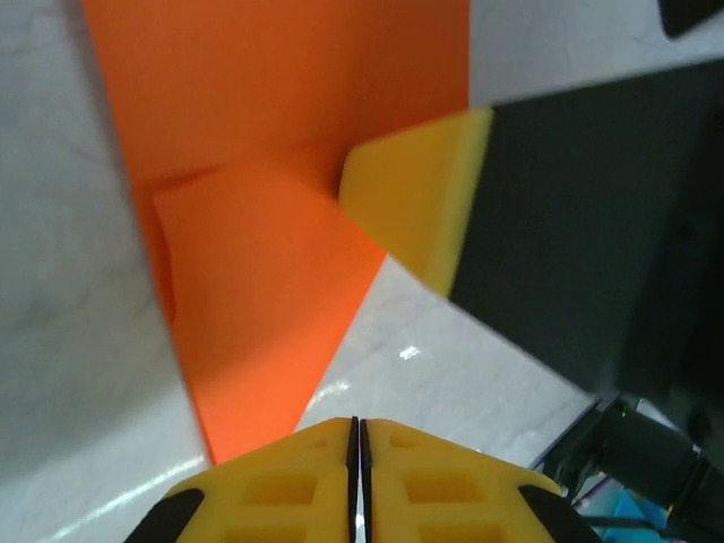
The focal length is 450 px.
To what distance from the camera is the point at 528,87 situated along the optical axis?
152 millimetres

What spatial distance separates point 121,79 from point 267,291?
5.2cm

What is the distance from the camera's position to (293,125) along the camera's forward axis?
0.10 metres

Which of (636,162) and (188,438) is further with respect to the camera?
(188,438)

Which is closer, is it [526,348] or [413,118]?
[526,348]

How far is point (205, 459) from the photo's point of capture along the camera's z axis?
0.11 meters

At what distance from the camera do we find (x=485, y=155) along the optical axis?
7.6 cm

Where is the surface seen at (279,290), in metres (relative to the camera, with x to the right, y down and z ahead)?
(-0.018, 0.004, 0.108)

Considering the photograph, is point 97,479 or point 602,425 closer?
point 97,479

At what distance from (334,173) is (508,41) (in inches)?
3.02

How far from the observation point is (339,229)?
0.375 feet

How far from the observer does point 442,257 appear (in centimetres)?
8.1

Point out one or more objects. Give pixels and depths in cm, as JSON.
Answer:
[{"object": "paper", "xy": [273, 226], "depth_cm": 10.1}]

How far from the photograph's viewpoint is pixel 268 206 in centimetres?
9.8

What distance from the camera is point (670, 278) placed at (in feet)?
0.25

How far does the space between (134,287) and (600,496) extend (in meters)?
0.53

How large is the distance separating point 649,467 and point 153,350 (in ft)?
1.30

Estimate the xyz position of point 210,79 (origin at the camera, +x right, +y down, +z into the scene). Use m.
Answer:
(-0.027, -0.036, 0.081)
